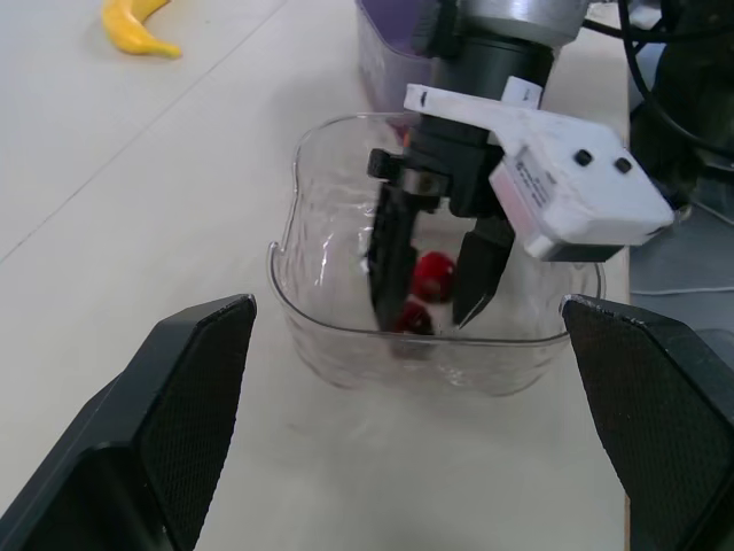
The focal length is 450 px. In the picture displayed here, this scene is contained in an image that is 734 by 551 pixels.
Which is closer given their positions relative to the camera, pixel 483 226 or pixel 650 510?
pixel 650 510

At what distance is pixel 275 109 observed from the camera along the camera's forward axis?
1.283 ft

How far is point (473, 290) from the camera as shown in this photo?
231 millimetres

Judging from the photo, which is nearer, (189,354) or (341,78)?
(189,354)

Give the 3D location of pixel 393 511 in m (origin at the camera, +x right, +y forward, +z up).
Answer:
(0.011, 0.205, -0.108)

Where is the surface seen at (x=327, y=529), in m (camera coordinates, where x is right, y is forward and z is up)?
(-0.019, 0.199, -0.113)

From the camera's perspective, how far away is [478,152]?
169 mm

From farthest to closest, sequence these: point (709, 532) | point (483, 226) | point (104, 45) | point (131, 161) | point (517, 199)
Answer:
1. point (104, 45)
2. point (131, 161)
3. point (483, 226)
4. point (517, 199)
5. point (709, 532)

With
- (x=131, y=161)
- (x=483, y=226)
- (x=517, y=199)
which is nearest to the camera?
(x=517, y=199)

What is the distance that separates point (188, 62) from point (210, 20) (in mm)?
89

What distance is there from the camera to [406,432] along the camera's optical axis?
0.744ft

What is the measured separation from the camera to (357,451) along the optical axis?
0.724ft

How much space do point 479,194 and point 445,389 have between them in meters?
0.111

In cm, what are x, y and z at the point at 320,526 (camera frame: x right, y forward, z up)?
(-2.2, 20.0, -11.2)

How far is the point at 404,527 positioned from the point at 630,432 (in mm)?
155

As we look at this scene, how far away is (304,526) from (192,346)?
0.164m

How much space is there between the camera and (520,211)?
0.138 metres

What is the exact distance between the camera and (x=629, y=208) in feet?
0.415

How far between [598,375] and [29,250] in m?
0.341

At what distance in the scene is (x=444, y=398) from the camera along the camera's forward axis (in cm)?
23.6

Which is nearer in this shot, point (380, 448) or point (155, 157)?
point (380, 448)

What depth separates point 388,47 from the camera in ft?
1.018

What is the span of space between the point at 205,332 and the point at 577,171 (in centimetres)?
11.0
